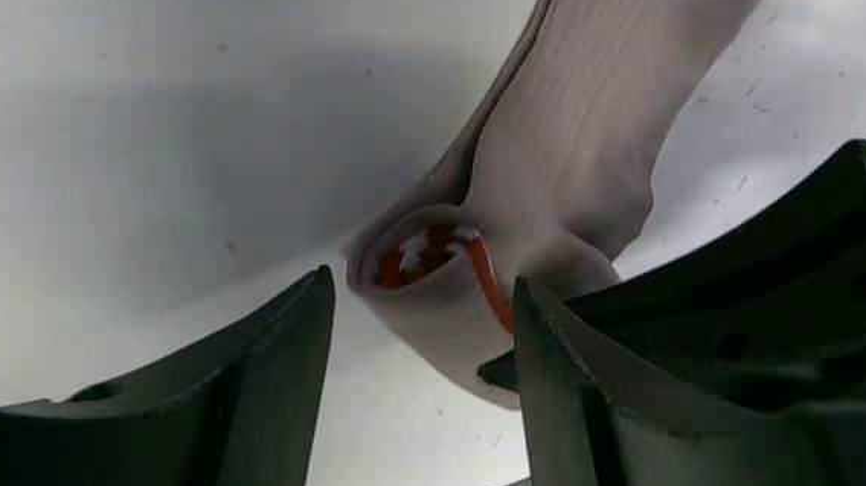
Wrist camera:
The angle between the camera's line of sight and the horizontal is 43°.
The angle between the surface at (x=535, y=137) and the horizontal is 2°.
